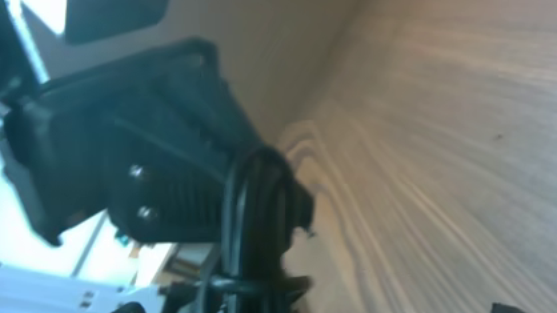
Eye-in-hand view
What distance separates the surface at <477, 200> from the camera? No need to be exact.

The depth of the surface at <477, 200> is 14 in.

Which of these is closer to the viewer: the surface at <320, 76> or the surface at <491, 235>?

Depth-wise, of the surface at <320, 76> and the surface at <491, 235>, the nearer is the surface at <491, 235>.

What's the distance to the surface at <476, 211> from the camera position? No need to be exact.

The surface at <476, 211> sits 14 in from the camera.

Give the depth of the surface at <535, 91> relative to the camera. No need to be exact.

The surface at <535, 91> lies at roughly 14 in from the camera.

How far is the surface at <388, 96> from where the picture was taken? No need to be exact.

The estimated depth of the surface at <388, 96> from the camera is 23 in.

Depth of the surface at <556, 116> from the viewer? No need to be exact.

The surface at <556, 116> sits 12 in from the camera.

